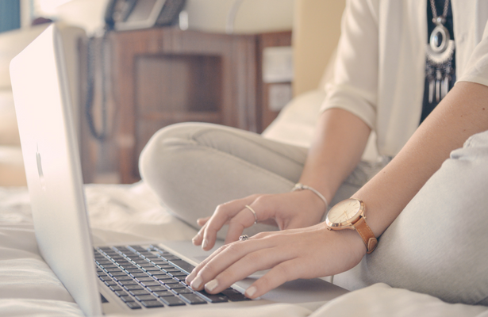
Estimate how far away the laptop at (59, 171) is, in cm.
41.9
